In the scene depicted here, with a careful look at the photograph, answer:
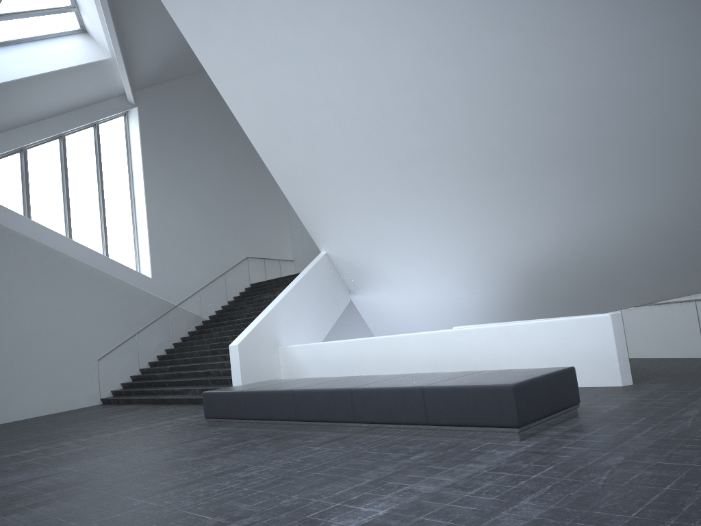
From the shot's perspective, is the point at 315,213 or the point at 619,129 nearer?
the point at 619,129

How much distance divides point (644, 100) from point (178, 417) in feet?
32.0

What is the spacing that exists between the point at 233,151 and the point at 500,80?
16.8 meters

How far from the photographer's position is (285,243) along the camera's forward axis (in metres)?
27.2

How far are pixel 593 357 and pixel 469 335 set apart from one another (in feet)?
7.31

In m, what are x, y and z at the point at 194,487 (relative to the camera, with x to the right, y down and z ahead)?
(-1.48, 2.13, 5.77)

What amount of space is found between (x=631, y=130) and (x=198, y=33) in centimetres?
875

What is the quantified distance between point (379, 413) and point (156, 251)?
48.6 ft

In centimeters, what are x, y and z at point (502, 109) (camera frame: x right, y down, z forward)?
(255, -259, 1022)

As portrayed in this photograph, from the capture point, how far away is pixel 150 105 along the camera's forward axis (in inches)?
831

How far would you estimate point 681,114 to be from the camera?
8.59 metres

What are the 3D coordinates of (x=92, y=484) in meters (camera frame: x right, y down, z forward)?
(-2.74, 2.35, 6.45)

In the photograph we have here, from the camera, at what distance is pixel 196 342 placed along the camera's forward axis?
19.3m

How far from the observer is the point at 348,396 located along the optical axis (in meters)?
7.71

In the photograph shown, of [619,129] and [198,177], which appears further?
[198,177]

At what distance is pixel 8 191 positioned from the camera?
16.7 m

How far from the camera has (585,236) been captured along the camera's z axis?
11799 mm

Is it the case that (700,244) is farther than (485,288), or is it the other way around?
(485,288)

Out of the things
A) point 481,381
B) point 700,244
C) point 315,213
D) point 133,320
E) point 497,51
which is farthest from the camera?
point 133,320

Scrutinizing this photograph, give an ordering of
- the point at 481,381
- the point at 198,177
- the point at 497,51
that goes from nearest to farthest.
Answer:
1. the point at 481,381
2. the point at 497,51
3. the point at 198,177

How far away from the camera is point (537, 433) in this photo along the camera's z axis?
21.0 ft

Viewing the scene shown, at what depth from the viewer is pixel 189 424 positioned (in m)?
10.6

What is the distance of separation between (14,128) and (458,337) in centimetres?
1326
